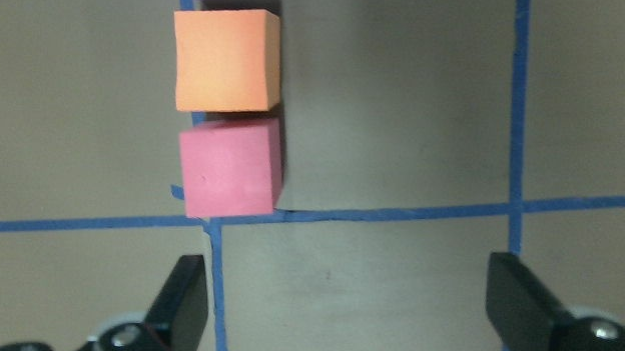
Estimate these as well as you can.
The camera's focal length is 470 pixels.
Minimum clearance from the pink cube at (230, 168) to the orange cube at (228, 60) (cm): 1.0
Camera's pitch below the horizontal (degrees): 74
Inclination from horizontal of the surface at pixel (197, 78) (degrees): 1
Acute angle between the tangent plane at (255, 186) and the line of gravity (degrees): 86
